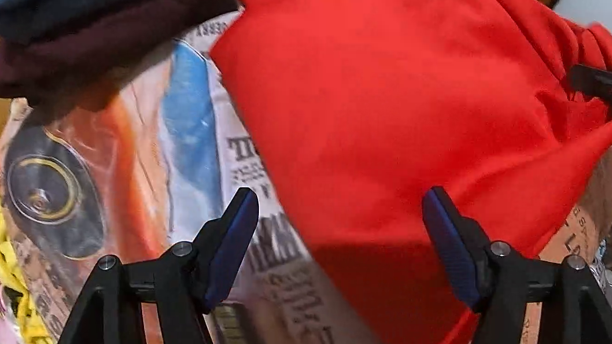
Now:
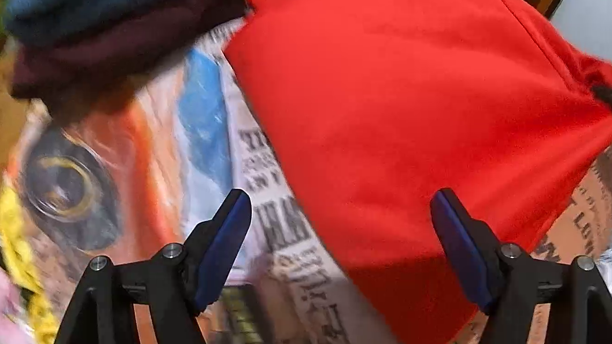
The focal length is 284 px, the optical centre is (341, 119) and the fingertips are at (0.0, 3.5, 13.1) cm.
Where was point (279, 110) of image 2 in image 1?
[269, 117]
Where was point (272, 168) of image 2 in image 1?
[261, 181]
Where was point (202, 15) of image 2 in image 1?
[191, 8]
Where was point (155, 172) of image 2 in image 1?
[139, 175]
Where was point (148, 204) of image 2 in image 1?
[133, 210]
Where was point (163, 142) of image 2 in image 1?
[147, 145]
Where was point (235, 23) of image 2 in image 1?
[226, 18]
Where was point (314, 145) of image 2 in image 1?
[305, 155]
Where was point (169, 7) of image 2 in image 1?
out of view
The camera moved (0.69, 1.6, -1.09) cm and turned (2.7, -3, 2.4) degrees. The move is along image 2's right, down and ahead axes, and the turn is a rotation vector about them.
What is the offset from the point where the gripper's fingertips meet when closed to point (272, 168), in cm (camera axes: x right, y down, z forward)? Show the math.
Match in image 1: (261, 181)
Lens distortion: small
With the camera's turn undone = (261, 181) rotated by (-2.7, 3, -2.4) degrees = (279, 197)
Shift in y = 197 - 168 = 29 px
Pixels from centre = 197 - 119 = 78 px
Depth = (focal length * move down - pixels from centre * move ahead) / shift = (284 * 1.6 - 78 * (-1.09)) / 29 = (454.4 - (-85.02)) / 29 = 539.42 / 29 = 18.6 cm
Right of the camera: about -4.7 cm
Down from the camera: about 3.3 cm
From the fingertips = (right, down, depth) - fingertips = (-4.7, 3.3, 18.6) - (0.0, 3.5, 13.1) = (-4.7, -0.2, 5.5) cm
Would the fingertips close on that exact spot? no
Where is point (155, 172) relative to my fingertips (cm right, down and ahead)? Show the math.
Match in image 1: (139, 175)
Lens distortion: too large to triangulate
Depth: about 19.7 cm
Right of the camera: about -15.5 cm
Down from the camera: about 4.4 cm
From the fingertips = (right, down, depth) - fingertips = (-15.5, 4.4, 19.7) - (0.0, 3.5, 13.1) = (-15.5, 0.9, 6.6) cm
Would the fingertips close on that exact spot? no
